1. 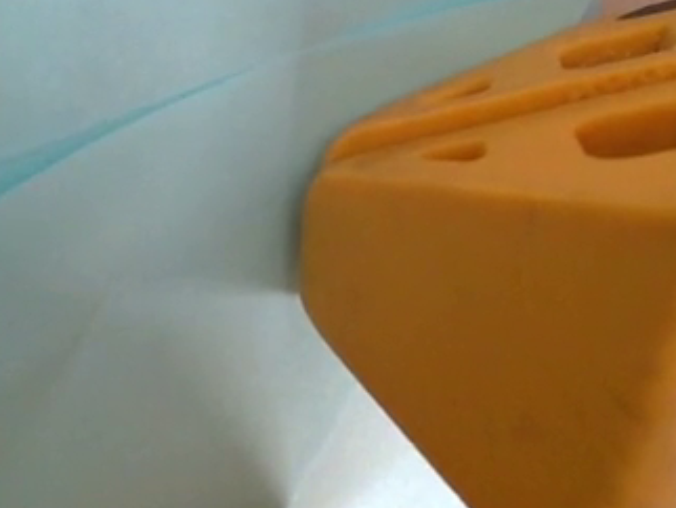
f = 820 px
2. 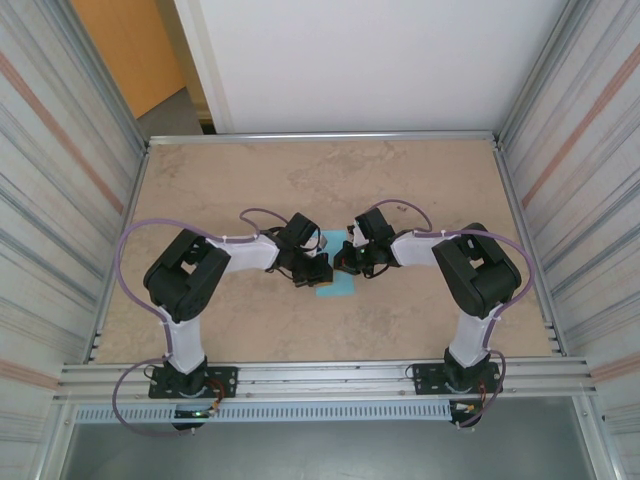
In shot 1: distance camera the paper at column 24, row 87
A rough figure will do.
5 cm.

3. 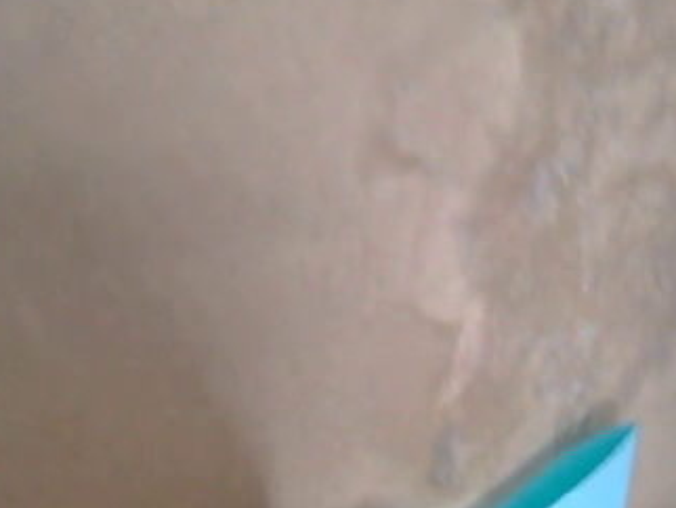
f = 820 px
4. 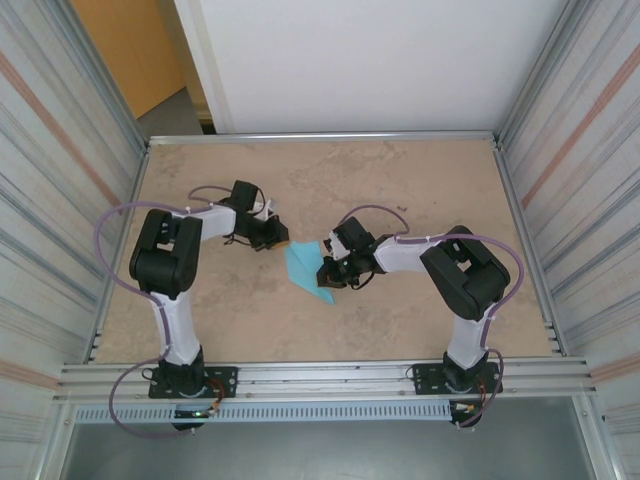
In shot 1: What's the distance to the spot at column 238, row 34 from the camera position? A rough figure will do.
7 cm.

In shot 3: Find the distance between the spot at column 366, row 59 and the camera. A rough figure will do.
8 cm.

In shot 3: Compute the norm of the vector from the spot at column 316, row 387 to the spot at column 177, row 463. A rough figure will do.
2 cm.

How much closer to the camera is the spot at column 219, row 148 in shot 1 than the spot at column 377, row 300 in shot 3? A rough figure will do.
3 cm.

